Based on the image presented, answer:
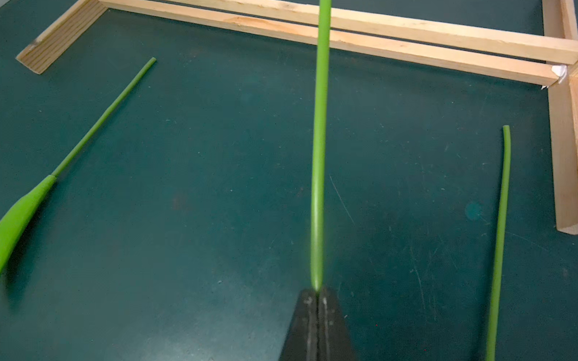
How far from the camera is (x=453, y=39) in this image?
0.214 m

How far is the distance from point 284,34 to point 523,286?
1.060ft

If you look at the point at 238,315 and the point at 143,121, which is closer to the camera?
the point at 238,315

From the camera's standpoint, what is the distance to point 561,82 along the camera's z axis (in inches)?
7.78

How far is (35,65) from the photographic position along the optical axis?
0.347 metres

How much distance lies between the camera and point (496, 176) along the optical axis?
195 mm

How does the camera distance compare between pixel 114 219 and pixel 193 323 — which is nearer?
pixel 193 323

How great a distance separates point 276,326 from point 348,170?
130mm

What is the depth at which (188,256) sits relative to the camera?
0.218m

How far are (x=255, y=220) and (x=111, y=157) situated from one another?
177 millimetres

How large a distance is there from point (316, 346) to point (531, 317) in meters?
0.182

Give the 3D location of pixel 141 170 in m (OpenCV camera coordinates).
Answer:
(-0.148, -0.011, 0.263)

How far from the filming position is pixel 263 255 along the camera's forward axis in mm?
206

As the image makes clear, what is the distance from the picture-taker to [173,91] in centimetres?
30.3

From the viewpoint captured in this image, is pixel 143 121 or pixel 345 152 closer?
pixel 345 152

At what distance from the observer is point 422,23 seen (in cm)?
22.3

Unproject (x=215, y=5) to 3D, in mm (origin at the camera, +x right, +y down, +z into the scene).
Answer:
(-91, -206, 308)
